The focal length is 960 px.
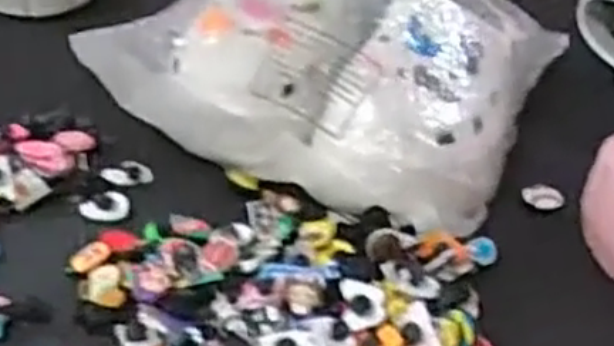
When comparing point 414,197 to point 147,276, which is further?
point 414,197

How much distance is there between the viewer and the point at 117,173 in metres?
0.633

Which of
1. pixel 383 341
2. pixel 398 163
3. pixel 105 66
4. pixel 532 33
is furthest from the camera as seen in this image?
pixel 532 33

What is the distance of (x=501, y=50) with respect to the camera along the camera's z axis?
68.1cm

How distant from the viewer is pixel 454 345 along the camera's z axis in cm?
51.0

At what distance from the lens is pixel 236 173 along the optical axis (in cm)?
63.8

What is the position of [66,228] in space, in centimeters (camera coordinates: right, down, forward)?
(-14.4, 3.3, 57.9)

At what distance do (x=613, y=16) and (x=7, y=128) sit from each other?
0.532 metres

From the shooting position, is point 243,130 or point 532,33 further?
point 532,33

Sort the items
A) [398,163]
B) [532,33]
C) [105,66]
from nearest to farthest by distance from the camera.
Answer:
[398,163]
[105,66]
[532,33]

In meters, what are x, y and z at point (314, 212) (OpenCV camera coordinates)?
(0.005, 0.025, 0.600)

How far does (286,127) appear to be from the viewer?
617 mm

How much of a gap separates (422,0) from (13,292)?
322 mm

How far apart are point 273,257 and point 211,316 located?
57 millimetres

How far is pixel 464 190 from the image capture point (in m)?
0.606

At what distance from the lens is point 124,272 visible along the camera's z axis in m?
0.531

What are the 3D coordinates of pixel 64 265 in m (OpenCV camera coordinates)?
(-0.137, 0.052, 0.548)

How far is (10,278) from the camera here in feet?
1.750

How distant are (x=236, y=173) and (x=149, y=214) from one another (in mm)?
65

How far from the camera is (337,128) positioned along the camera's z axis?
0.598 m

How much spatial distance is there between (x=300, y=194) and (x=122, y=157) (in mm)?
139

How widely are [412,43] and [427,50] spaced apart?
1.1cm

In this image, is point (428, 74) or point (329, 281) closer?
point (329, 281)
